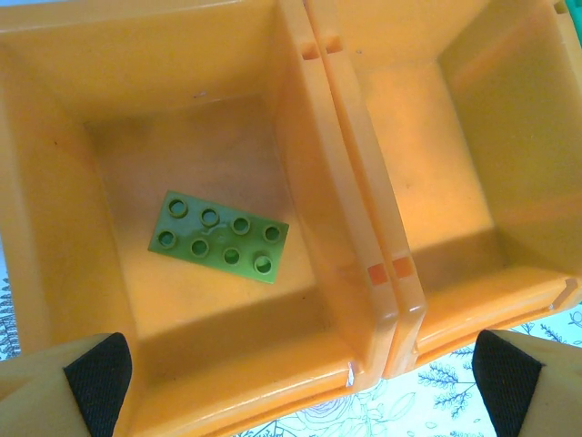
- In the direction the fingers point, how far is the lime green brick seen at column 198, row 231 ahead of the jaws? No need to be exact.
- 3 in.
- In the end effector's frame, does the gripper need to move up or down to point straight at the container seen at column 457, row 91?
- Up.
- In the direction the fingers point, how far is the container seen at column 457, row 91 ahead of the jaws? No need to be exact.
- 7 in.
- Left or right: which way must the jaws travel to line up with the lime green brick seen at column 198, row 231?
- Left.
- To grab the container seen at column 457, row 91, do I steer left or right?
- Right.
